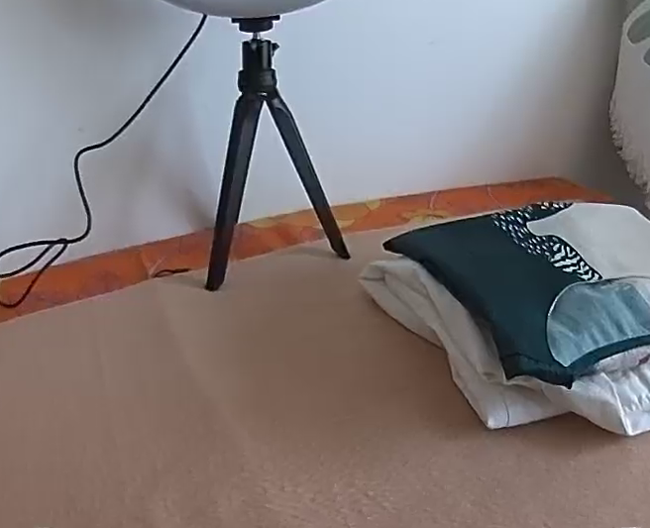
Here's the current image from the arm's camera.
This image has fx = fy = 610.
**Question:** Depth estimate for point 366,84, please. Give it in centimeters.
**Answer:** about 62.8 cm

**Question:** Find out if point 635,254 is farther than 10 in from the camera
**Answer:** yes

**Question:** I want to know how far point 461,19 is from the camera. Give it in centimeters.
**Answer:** about 64.2 cm

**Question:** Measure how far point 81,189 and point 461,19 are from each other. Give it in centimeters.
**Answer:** about 44.2 cm

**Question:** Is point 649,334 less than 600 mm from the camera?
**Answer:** yes

